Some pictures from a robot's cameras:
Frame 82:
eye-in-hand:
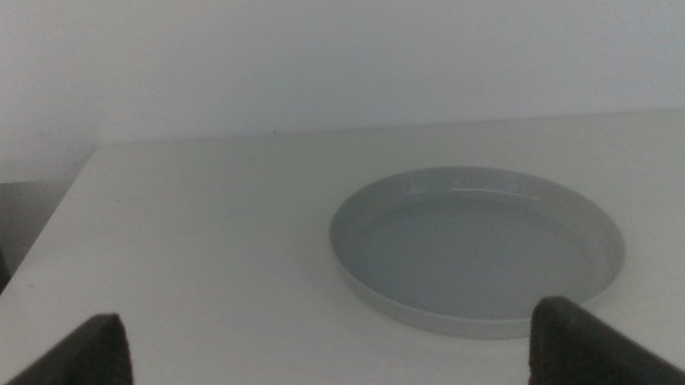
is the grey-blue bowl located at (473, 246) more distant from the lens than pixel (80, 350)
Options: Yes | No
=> Yes
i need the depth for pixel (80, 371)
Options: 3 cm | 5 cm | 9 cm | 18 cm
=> 9 cm
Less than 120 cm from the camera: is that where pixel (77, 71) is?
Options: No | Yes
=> Yes
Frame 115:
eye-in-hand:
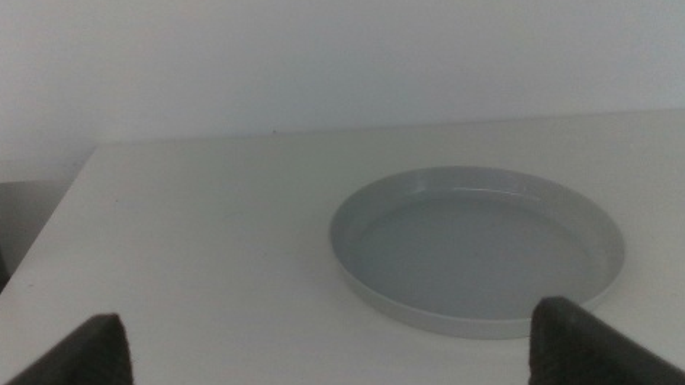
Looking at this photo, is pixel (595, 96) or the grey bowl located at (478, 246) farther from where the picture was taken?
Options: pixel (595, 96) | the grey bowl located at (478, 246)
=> pixel (595, 96)
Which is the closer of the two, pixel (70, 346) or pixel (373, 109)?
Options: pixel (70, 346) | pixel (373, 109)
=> pixel (70, 346)
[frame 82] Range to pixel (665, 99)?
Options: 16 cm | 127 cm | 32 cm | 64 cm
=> 64 cm
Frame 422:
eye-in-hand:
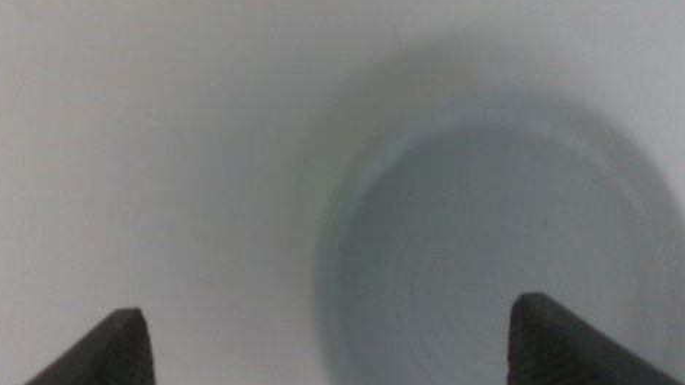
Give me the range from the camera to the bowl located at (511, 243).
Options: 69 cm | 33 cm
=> 33 cm
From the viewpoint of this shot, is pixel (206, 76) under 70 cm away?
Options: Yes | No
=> Yes
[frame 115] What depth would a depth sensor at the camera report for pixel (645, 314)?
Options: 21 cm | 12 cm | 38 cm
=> 38 cm
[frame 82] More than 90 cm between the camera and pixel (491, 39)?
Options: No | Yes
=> No
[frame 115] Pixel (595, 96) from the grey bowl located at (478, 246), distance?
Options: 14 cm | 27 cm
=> 27 cm
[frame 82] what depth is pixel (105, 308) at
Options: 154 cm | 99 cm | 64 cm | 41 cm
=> 41 cm
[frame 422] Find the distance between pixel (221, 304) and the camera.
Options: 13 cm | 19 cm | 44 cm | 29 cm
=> 29 cm
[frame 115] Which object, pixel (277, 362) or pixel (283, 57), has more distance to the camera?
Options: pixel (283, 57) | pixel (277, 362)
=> pixel (283, 57)
